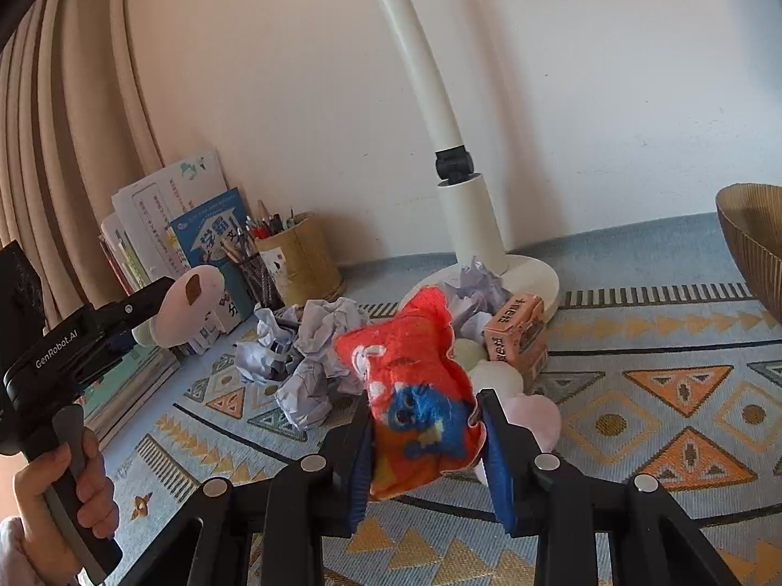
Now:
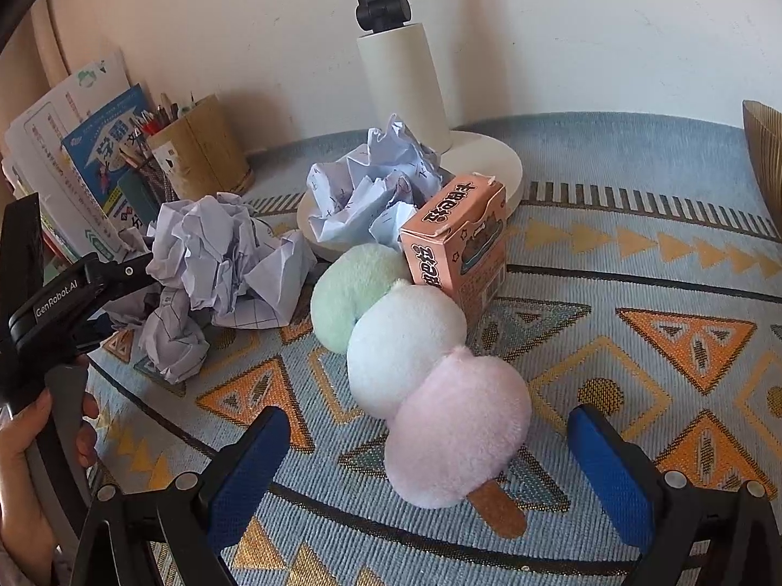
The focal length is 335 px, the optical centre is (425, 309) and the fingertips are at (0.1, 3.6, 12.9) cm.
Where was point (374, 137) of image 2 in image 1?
[463, 270]
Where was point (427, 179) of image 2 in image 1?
[496, 297]
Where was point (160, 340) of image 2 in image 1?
[301, 395]
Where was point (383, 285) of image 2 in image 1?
[471, 363]
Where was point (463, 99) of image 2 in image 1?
[513, 226]
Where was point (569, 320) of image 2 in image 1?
[590, 382]
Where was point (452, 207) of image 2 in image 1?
[513, 314]
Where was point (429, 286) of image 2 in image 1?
[500, 361]
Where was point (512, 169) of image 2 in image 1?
[551, 283]
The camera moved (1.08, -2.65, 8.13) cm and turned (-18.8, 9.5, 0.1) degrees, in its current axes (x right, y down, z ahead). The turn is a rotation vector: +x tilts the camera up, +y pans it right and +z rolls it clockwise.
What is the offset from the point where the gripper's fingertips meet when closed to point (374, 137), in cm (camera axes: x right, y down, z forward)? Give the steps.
Same point in image 1: (463, 270)
Lens distortion: too large to triangulate
Depth ≈ 12.7 cm
Right of the camera ≈ -2.1 cm
Down from the camera ≈ -7.3 cm
Offset = (right, down, depth) - fingertips = (-2.1, -7.3, 12.7) - (0.1, 3.6, 12.9) = (-2.2, -10.9, -0.2) cm
Between the fingers? no
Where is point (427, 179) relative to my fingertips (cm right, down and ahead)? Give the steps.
Same point in image 1: (496, 297)
Lens distortion: too large to triangulate
Depth ≈ 13.7 cm
Right of the camera ≈ 0.1 cm
Down from the camera ≈ -5.6 cm
Offset = (right, down, depth) - fingertips = (0.1, -5.6, 13.7) - (0.1, 3.6, 12.9) = (0.0, -9.2, 0.8) cm
Between the fingers? no
